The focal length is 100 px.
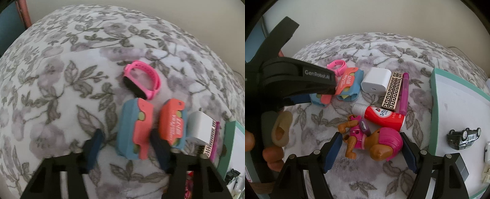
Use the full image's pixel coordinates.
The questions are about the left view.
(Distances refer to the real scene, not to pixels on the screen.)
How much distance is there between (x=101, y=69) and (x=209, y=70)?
0.263 meters

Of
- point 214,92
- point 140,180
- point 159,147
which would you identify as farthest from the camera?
point 214,92

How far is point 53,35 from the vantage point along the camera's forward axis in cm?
20.7

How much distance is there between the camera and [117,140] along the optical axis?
4.40 inches

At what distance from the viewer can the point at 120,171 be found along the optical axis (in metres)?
0.108

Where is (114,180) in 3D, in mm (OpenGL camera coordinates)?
(-11, -103, -101)

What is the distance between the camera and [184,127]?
0.117 meters

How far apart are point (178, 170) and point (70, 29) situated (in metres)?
0.352

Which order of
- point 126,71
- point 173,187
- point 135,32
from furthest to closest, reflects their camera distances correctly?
point 135,32 → point 126,71 → point 173,187

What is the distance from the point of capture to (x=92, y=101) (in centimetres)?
14.1

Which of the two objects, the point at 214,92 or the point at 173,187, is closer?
the point at 173,187

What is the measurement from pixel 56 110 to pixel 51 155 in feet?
0.225

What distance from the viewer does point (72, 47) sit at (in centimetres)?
18.5

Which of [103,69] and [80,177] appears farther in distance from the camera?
[103,69]

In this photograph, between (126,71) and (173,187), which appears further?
(126,71)

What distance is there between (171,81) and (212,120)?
9.8cm

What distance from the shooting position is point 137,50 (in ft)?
0.561

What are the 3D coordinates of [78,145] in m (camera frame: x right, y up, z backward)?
(-0.058, -0.058, -0.116)

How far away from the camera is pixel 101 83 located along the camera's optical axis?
15.3cm

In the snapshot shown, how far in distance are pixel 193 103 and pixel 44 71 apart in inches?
11.14

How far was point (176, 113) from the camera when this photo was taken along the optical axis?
12.2 cm

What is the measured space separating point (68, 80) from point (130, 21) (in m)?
0.246

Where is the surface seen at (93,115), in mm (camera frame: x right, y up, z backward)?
(-39, -21, -133)
